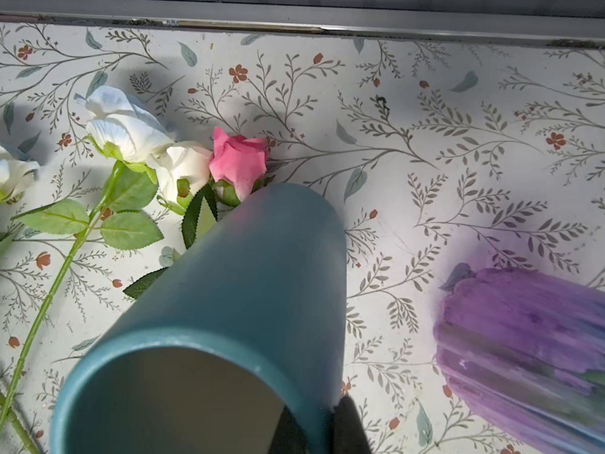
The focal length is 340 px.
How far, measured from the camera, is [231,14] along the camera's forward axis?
0.357m

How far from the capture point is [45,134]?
35.8cm

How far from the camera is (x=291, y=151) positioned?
0.318 metres

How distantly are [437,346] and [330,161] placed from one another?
178mm

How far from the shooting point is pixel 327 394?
0.088 m

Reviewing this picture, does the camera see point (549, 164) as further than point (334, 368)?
Yes

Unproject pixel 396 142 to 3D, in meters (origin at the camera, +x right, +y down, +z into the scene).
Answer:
(0.086, -0.073, 0.305)

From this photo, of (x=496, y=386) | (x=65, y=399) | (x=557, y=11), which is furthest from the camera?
(x=557, y=11)

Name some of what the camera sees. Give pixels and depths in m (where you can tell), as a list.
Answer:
- teal cylinder vase [263, 285]: 0.102 m
- purple glass vase [559, 342]

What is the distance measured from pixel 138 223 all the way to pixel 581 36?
0.447m

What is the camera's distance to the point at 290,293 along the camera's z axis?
10.6 cm

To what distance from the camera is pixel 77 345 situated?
0.324m

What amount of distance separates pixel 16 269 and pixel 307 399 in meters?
0.384

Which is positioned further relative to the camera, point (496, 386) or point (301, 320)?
point (496, 386)

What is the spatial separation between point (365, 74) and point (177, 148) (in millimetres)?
183

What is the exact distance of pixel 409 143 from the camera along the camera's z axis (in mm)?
303

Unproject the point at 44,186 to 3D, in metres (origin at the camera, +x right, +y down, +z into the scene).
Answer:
(-0.258, -0.039, 0.351)

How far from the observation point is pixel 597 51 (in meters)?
0.286
